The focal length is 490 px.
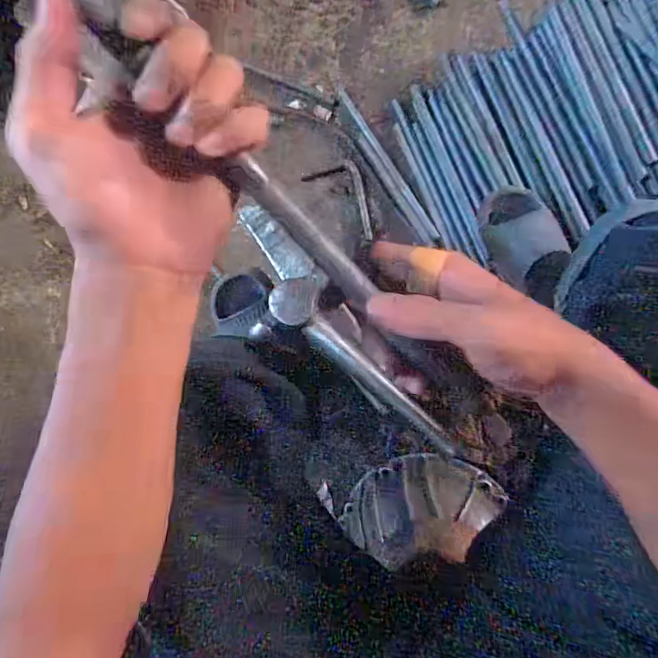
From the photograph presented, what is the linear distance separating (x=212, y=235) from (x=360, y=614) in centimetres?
32.3

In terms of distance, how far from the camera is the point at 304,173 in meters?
0.932

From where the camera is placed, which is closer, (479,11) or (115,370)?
(115,370)

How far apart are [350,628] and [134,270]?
0.327m

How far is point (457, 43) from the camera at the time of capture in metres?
0.872

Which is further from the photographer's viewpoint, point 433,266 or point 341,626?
point 341,626

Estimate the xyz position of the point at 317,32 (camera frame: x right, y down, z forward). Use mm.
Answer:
(-23, -566, 935)

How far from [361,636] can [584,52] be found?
0.871 metres

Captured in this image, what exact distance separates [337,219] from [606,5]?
0.532 metres

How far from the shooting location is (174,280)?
245mm

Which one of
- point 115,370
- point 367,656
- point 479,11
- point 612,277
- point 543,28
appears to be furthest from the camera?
point 479,11

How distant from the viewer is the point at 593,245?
1.964 ft

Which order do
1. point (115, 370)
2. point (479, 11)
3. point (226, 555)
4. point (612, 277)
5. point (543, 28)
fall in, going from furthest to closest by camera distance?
point (479, 11) > point (543, 28) > point (612, 277) > point (226, 555) > point (115, 370)

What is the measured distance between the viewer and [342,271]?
27.1 cm

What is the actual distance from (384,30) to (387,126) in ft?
0.578

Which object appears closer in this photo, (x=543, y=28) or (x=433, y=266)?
(x=433, y=266)

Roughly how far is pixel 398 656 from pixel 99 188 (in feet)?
1.241

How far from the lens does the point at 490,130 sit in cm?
81.7

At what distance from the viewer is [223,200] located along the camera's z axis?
24.9 cm

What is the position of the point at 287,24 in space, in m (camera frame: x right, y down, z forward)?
(-0.080, -0.588, 0.947)

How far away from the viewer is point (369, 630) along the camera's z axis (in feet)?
1.262

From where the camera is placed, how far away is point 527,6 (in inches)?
33.84

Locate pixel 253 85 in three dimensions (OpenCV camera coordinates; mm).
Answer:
(-145, -466, 937)
